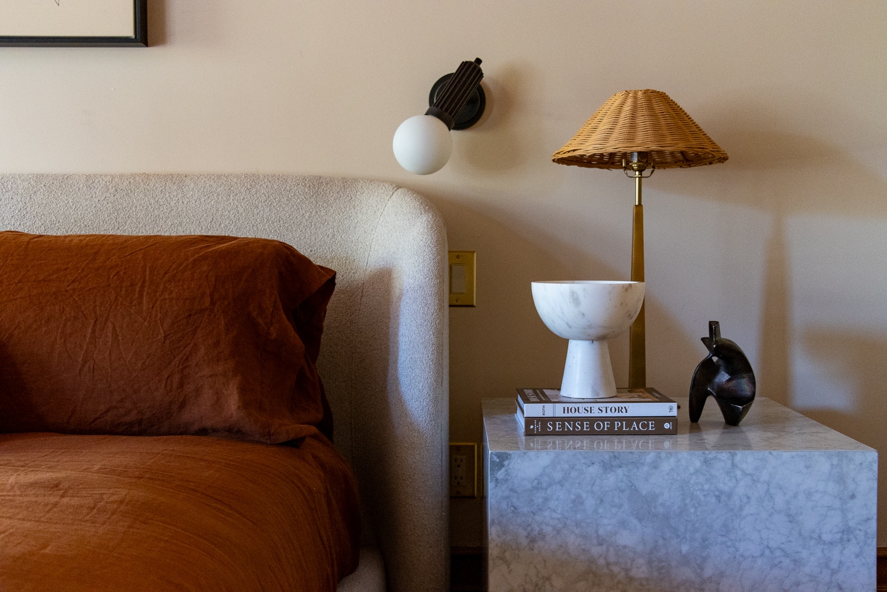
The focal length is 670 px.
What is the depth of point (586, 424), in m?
0.961
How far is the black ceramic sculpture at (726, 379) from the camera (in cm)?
101.5
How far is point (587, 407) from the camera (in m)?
0.963
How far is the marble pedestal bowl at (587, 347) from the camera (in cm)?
99.1
